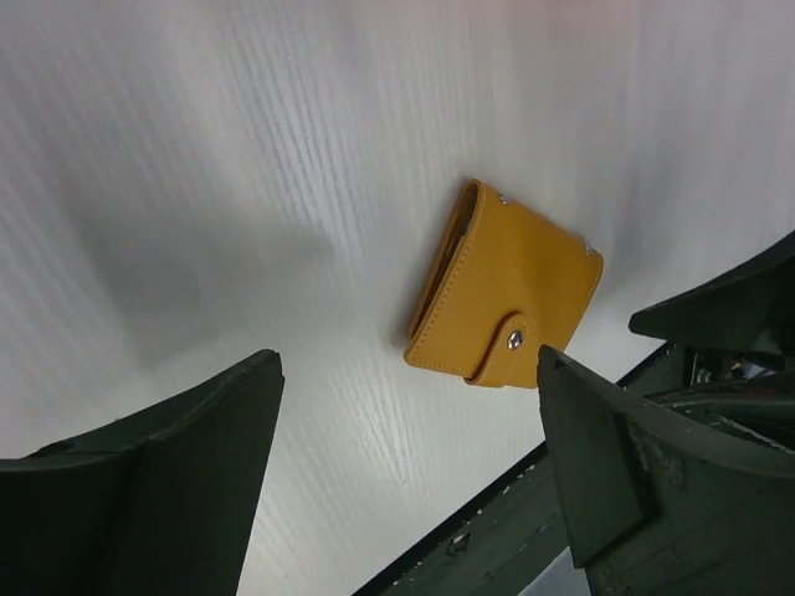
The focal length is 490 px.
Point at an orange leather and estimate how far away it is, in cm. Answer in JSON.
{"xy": [509, 272], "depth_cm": 21.2}
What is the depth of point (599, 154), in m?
0.242
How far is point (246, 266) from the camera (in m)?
0.155
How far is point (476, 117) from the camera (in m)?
0.188
